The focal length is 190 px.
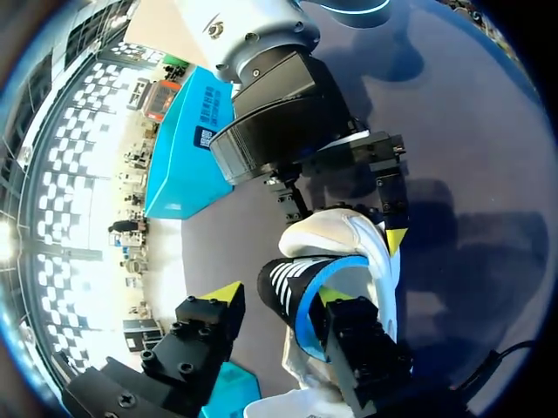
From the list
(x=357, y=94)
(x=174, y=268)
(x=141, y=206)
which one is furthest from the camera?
(x=141, y=206)

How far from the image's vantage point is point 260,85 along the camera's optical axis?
0.102 meters

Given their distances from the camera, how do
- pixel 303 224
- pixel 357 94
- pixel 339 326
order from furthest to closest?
pixel 357 94 > pixel 303 224 > pixel 339 326

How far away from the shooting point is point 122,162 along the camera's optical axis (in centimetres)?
543.2

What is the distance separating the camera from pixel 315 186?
243mm

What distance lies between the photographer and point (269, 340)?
26.6 cm

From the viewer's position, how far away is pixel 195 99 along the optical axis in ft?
1.095

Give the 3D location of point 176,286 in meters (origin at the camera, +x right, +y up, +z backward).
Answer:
(-2.008, -1.465, -3.074)

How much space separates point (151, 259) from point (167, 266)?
6.711 feet

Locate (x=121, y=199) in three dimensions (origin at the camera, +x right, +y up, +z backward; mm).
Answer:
(-6231, 549, -5417)

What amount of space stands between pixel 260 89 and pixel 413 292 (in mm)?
231

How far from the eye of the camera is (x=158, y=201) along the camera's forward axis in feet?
1.166

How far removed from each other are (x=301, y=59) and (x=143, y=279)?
7.416m

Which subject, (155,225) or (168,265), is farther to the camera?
(155,225)

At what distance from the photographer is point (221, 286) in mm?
375

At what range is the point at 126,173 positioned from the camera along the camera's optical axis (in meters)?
5.679

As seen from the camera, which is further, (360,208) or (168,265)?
(168,265)

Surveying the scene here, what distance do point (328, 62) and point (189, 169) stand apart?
32.0 centimetres

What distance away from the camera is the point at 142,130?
5725 millimetres

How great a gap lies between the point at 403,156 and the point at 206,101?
0.417 m

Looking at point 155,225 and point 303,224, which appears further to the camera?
point 155,225

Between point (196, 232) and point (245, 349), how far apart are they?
0.333 meters

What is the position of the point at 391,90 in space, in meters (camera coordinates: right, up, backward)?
(0.152, 0.164, -0.168)
